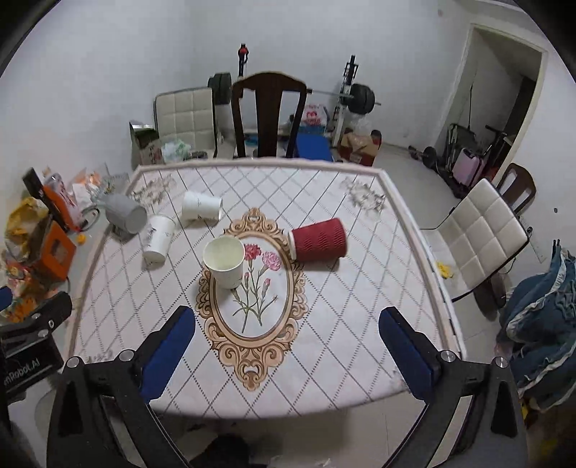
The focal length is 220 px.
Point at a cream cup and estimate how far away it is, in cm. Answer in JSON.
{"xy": [223, 261], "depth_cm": 38.3}
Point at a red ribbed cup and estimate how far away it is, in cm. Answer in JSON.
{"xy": [319, 239], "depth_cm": 43.3}
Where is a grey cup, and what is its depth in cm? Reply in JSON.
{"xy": [125, 215], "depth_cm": 42.1}
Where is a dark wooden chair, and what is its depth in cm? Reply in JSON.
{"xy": [268, 115], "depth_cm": 110.9}
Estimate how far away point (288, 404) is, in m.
0.301
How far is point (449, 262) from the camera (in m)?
0.895
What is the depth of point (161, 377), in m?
0.072
